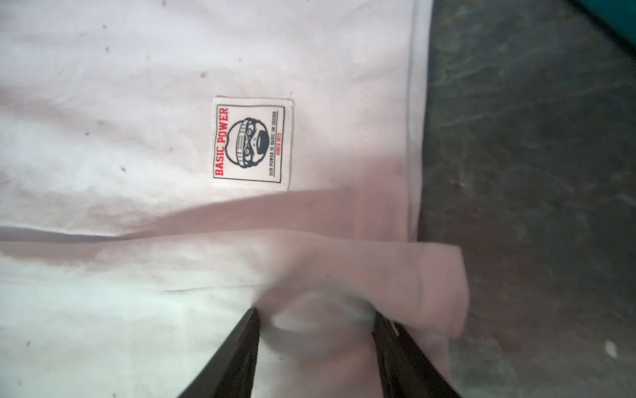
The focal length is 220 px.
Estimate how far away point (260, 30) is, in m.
0.098
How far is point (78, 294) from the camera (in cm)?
9.6
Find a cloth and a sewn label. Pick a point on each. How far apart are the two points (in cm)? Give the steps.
Cloth: at (142, 253), depth ≈ 9.4 cm
Sewn label: at (252, 123), depth ≈ 9.8 cm
Gap in the image plane ≈ 6.9 cm
Depth gap = 9.8 - 9.4 = 0.4 cm
Distance = sqrt(gap in the image plane^2 + depth gap^2) = sqrt(6.9^2 + 0.4^2) = 6.9 cm
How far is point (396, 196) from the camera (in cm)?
9.8
